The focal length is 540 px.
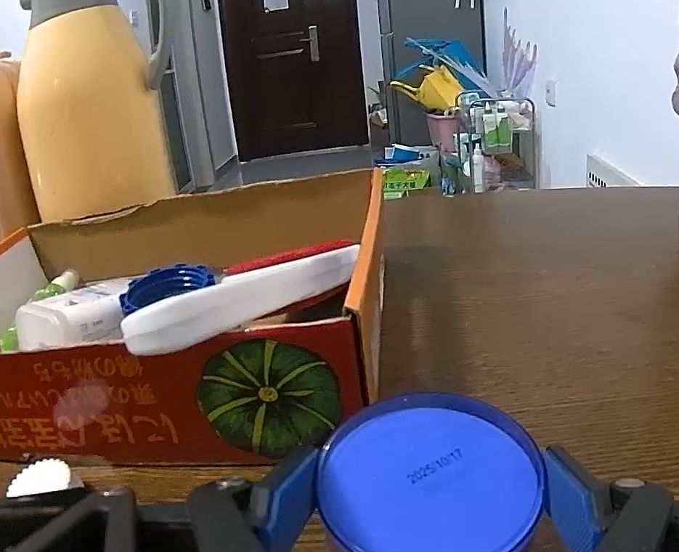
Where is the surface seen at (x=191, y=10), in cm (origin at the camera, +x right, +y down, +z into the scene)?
(-121.3, -205.4, 373.4)

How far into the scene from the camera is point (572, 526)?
0.096 meters

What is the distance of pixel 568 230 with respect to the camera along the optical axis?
426 mm

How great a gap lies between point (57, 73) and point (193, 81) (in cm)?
377.2

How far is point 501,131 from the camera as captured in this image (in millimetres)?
1804

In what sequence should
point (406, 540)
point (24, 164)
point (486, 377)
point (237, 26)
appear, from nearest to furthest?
point (406, 540) < point (486, 377) < point (24, 164) < point (237, 26)

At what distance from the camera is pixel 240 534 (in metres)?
0.077

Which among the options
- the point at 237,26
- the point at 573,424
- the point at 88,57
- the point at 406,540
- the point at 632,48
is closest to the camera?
the point at 406,540

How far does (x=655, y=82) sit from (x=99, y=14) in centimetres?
100.3

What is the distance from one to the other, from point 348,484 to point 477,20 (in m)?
2.961

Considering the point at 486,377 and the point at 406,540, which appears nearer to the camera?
the point at 406,540

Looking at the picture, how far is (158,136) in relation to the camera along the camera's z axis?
0.486 metres

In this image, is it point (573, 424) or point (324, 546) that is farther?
point (573, 424)

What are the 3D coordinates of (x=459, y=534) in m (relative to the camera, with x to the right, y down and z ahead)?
(0.026, 0.060, 0.113)

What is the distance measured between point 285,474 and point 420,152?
2.772 metres

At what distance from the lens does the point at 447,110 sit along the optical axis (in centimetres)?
237.9

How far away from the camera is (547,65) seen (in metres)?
1.636

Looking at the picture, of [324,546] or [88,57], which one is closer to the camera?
[324,546]

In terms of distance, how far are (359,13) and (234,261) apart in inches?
166.97

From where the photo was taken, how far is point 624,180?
1.095m

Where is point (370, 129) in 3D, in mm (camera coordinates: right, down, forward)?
(212, -1142, 4116)

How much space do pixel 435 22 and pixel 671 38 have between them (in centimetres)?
204.3

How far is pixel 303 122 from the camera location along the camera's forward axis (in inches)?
176.84
